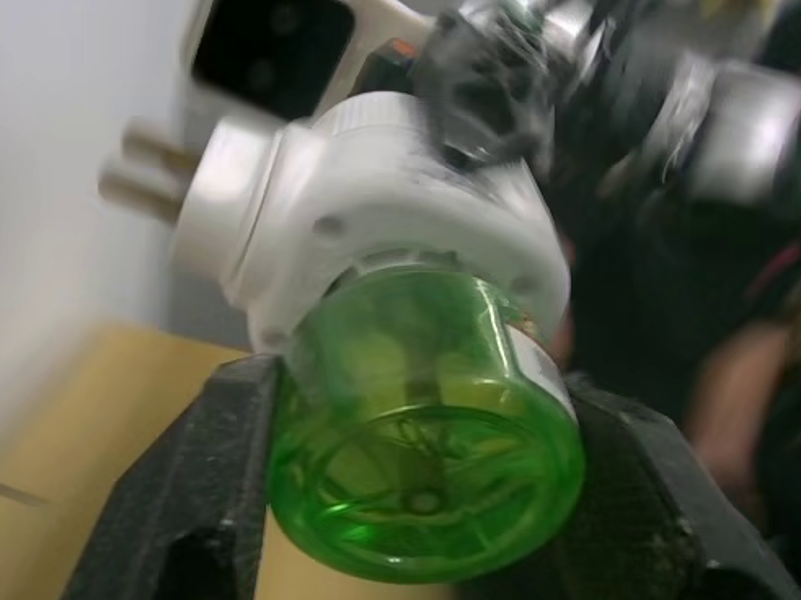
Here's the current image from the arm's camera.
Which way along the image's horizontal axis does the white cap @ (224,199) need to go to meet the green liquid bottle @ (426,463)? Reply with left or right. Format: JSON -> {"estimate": "right"}
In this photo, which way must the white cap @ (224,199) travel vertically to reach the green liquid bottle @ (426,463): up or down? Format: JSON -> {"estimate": "down"}
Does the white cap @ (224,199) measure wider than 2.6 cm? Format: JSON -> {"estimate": false}
